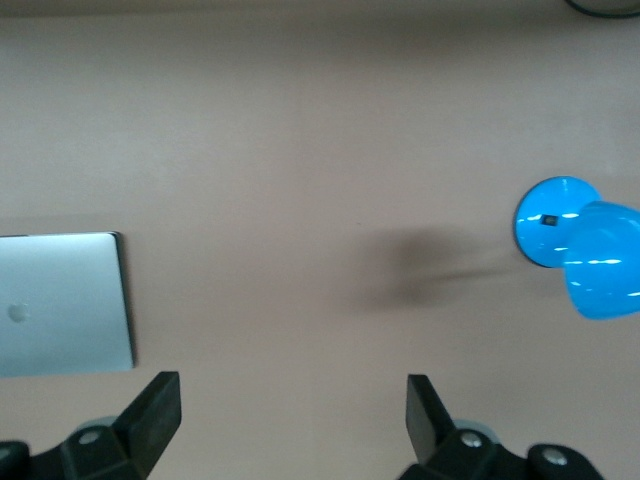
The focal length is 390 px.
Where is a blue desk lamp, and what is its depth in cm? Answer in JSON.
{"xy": [572, 230], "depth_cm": 36.6}
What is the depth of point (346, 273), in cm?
58.9
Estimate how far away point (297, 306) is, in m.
0.59
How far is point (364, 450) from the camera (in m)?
0.63
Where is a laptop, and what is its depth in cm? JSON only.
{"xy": [63, 302], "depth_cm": 56.2}
